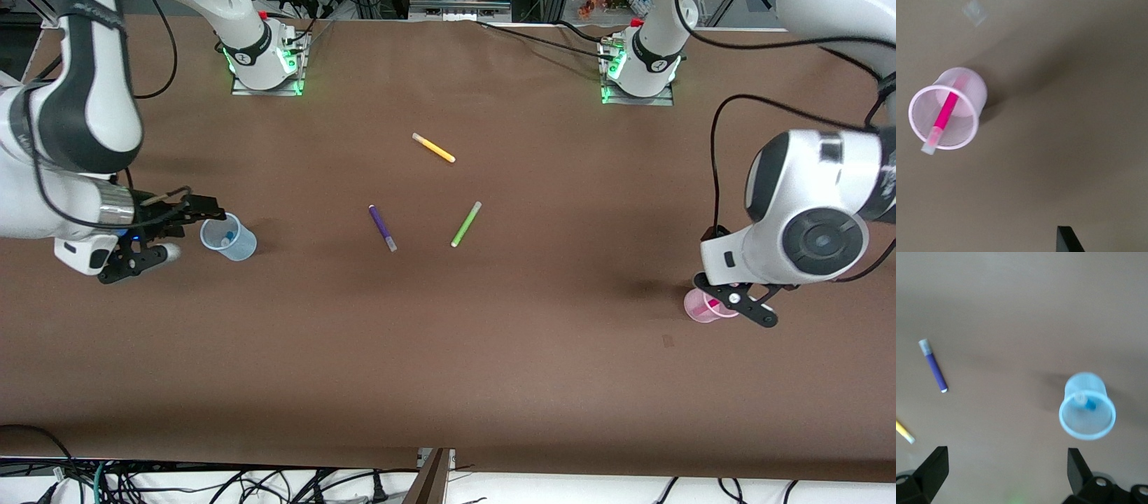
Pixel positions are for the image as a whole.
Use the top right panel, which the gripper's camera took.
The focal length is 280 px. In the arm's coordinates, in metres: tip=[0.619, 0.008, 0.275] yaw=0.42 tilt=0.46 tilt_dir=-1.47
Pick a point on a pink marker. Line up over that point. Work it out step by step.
Pink marker: at (945, 116)
Going straight down, the gripper lands at: (1014, 73)
Offset right in the image ≈ -0.075 m
Offset up in the image ≈ -0.023 m
Image right, in the arm's axes = (cos(yaw), sin(yaw)) = (cos(0.42), sin(0.42)) = (0.913, 0.408)
Image up, in the arm's axes = (-sin(yaw), cos(yaw)) = (-0.408, 0.913)
Move = offset right × image right + offset up × image up = -0.075 × (0.913, 0.408) + (-0.023) × (-0.408, 0.913) = (-0.059, -0.052) m
New position = tip + move = (0.619, 0.008) + (-0.059, -0.052) = (0.560, -0.044) m
Length of the move = √((-0.059)² + (-0.052)²) = 0.079 m
Lined up before the move (within 0.02 m)? 0.079 ≥ 0.02, so no
